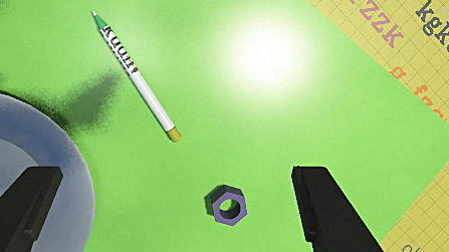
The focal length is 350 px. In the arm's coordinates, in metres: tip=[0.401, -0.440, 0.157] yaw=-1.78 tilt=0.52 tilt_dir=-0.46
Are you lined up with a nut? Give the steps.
Nut: at (232, 213)
Where the gripper would land: (167, 84)
Offset right in the picture ≈ 0.050 m
Offset up in the picture ≈ -0.104 m
Picture right, in the arm's axes = (cos(yaw), sin(yaw)) = (cos(-1.78), sin(-1.78)) = (-0.208, -0.978)
Picture up, in the arm's axes = (-sin(yaw), cos(yaw)) = (0.978, -0.208)
Move = offset right × picture right + offset up × picture up = 0.050 × (-0.208, -0.978) + (-0.104) × (0.978, -0.208) = (-0.112, -0.027) m
New position = tip + move = (0.401, -0.440) + (-0.112, -0.027) = (0.289, -0.467) m
Distance to move = √((-0.112)² + (-0.027)²) = 0.115 m
Lined up (within 0.02 m)? 0.115 ≥ 0.02, so no
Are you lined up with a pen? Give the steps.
Pen: at (138, 78)
Where the gripper would land: (167, 84)
Offset right in the picture ≈ -0.020 m
Offset up in the picture ≈ 0.006 m
Picture right, in the arm's axes = (cos(yaw), sin(yaw)) = (cos(-1.78), sin(-1.78)) = (-0.208, -0.978)
Picture up, in the arm's axes = (-sin(yaw), cos(yaw)) = (0.978, -0.208)
Move = offset right × picture right + offset up × picture up = -0.020 × (-0.208, -0.978) + 0.006 × (0.978, -0.208) = (0.010, 0.018) m
New position = tip + move = (0.401, -0.440) + (0.010, 0.018) = (0.411, -0.422) m
Distance to move = √(0.010² + 0.018²) = 0.021 m
Lined up (within 0.02 m)? 0.021 ≥ 0.02, so no
